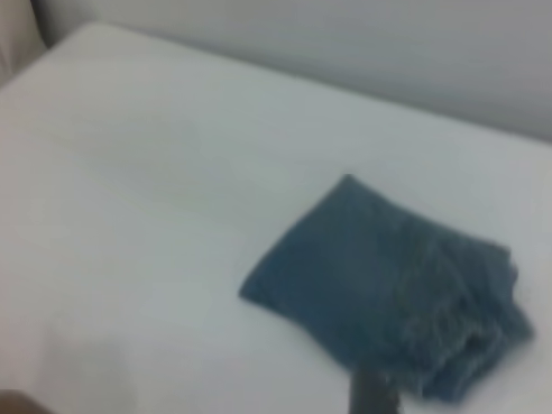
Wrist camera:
- What is the distance between the camera and the spot at (106, 66)? (Unit: cm) Tell me briefly.
- Somewhere near 110.3 centimetres.
- Which object, the spot at (136, 28) or the spot at (46, 159), has more distance to the camera? Tell me briefly.
- Looks like the spot at (136, 28).
- Camera distance of the spot at (490, 172)? (Unit: cm) Tell me briefly.
- It's roughly 82.7 centimetres from the lens.
